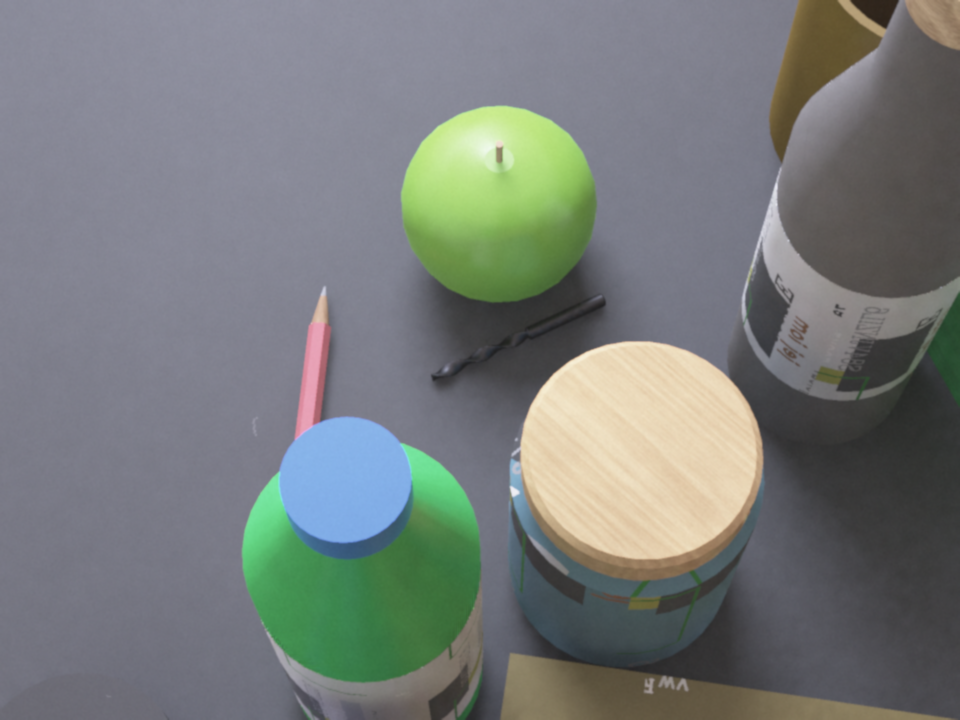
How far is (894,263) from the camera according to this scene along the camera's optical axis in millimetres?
470

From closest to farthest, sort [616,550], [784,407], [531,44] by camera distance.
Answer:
[616,550]
[784,407]
[531,44]

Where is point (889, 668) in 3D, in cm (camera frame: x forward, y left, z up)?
(56.5, -13.0, -9.8)

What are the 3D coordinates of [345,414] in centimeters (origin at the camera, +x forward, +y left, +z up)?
(60.0, 4.5, -1.8)

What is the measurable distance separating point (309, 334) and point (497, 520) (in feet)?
0.298

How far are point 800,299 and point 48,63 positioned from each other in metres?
0.303

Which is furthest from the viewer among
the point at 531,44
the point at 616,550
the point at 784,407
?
the point at 531,44

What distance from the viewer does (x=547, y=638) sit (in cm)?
56.2

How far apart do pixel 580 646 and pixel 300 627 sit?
5.28 inches

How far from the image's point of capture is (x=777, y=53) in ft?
2.148

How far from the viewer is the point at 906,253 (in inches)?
18.34

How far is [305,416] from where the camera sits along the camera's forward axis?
23.33 inches

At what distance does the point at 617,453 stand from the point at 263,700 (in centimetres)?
15.6

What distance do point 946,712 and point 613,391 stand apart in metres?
0.166

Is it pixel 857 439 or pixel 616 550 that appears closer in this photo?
pixel 616 550

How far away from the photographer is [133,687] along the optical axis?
0.545 metres

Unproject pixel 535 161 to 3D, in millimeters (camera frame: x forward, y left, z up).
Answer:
(571, -18, 63)

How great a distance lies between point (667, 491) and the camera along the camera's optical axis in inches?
18.77

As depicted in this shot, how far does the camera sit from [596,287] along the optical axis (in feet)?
2.028

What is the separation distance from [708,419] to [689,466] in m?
0.015

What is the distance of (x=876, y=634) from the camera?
0.569 metres

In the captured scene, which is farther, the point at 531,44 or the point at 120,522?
the point at 531,44
